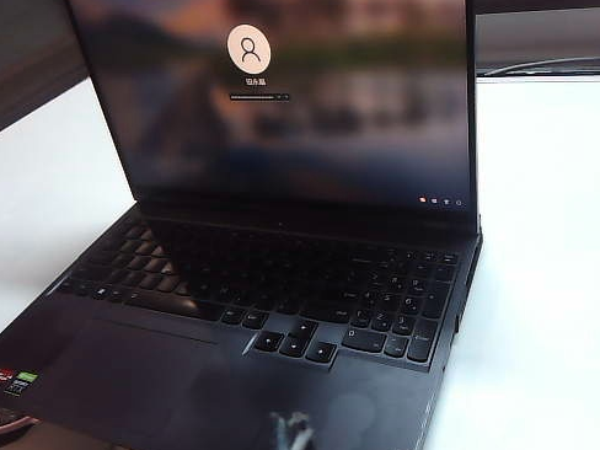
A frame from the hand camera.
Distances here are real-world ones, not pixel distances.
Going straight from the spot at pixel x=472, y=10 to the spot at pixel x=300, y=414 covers 283 mm.
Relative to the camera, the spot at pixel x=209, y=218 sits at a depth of 553 mm.
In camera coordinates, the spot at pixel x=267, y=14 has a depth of 424 mm.
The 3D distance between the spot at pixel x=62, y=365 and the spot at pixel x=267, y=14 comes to 307 mm.
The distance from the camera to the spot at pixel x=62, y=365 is 439 mm.
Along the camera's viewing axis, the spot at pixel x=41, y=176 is 767 mm out.
